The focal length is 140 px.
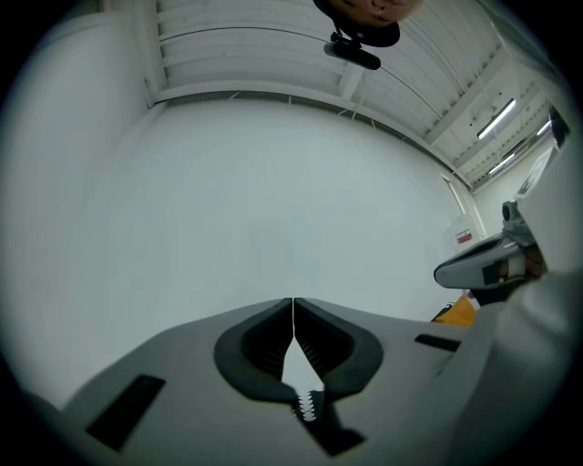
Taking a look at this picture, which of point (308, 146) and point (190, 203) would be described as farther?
point (308, 146)

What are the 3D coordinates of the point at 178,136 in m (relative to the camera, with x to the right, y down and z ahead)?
(-0.737, -0.625, 0.639)

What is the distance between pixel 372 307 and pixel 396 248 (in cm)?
36.5

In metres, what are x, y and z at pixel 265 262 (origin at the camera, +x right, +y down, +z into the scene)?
(-0.093, 0.112, 0.493)

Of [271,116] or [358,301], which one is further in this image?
[271,116]

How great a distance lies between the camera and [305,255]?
1.758 ft

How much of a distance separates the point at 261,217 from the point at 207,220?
0.224 meters

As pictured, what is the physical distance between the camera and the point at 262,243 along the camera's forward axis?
519mm

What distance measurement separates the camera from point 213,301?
0.400 metres

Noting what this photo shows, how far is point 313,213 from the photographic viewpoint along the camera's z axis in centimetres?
62.2

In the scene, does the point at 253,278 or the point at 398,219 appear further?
the point at 398,219

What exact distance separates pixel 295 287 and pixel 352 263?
27.6cm

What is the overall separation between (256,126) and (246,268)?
0.932m

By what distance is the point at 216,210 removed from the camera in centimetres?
52.7

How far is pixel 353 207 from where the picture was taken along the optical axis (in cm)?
69.1

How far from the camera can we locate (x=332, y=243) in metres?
0.582

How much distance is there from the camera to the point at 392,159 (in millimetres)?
1056
